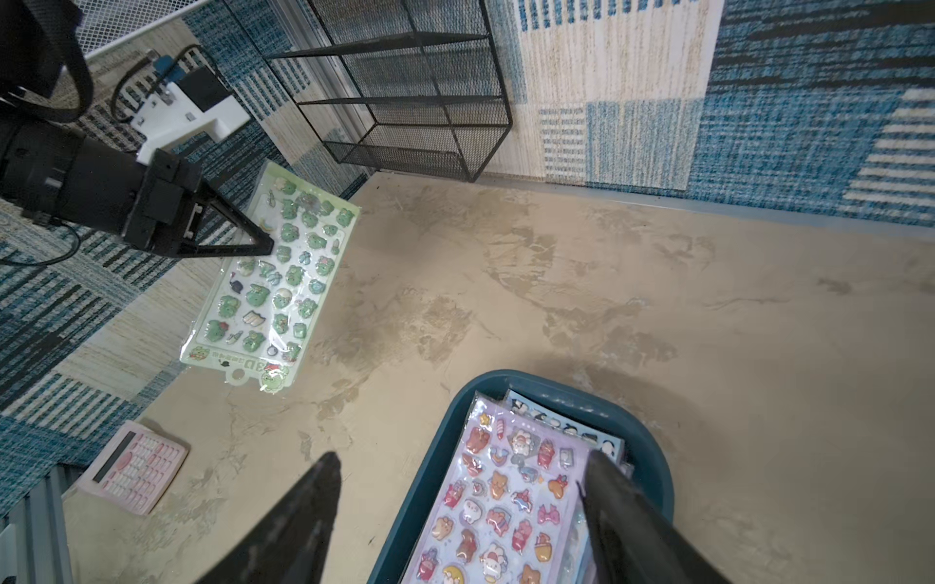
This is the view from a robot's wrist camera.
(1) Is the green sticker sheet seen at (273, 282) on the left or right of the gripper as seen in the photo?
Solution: left
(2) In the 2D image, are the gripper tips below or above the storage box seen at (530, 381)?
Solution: Below.
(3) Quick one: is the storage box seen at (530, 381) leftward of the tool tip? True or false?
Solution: False.
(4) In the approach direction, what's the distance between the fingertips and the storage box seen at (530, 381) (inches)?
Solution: 6.1
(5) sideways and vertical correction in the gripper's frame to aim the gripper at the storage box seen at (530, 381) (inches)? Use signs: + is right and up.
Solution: [2.2, -4.0]
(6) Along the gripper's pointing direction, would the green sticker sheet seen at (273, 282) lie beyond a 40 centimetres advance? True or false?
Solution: False.
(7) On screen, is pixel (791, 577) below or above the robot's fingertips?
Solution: Below.
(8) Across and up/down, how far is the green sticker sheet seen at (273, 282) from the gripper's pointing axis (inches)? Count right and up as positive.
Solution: [-7.5, -2.1]
